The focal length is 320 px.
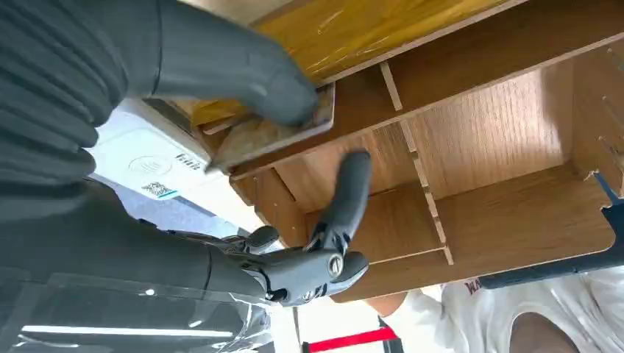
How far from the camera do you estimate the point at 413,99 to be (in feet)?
0.517

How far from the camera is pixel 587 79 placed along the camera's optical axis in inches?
6.98

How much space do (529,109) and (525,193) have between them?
6.5 centimetres

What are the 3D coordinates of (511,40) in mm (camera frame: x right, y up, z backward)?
(93, 65, -148)

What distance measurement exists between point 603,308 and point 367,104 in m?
0.713

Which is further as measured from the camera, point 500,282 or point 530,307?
point 530,307

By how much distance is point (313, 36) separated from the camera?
15.7 centimetres

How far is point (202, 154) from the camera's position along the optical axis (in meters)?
0.256

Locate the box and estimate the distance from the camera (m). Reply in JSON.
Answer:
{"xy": [500, 125], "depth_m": 0.214}

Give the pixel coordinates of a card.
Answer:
(274, 137)

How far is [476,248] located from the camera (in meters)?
0.231

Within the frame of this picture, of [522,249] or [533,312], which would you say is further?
[533,312]

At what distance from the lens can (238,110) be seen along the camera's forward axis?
0.163m

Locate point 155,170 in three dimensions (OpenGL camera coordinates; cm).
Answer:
(-13.0, 0.7, -26.2)

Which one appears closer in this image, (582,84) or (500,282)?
(582,84)

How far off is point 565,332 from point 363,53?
0.768m

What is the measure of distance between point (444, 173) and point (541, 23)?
0.119 metres

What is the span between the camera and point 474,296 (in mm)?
759

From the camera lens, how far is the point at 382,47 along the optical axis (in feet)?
0.462

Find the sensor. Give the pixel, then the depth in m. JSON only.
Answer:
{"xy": [150, 164], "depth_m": 0.255}
